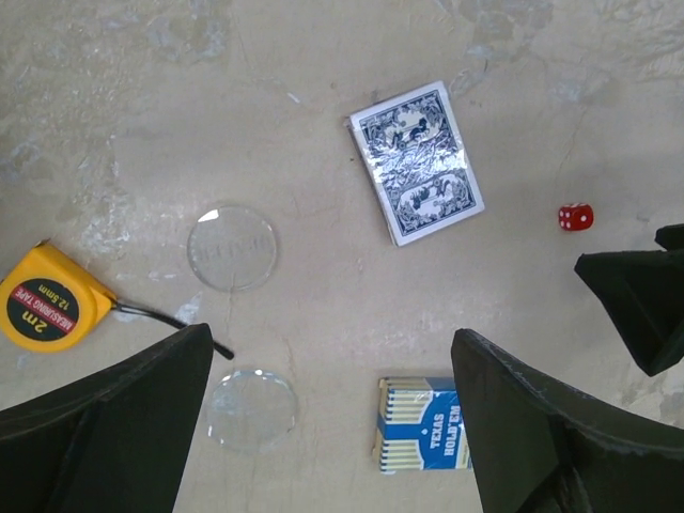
depth margin the surface at (515, 296) over the surface at (42, 202) (cm) ... 5.7
the surface at (497, 248) camera distance (cm) ... 33.8
camera range to the surface at (530, 220) (cm) ... 33.8
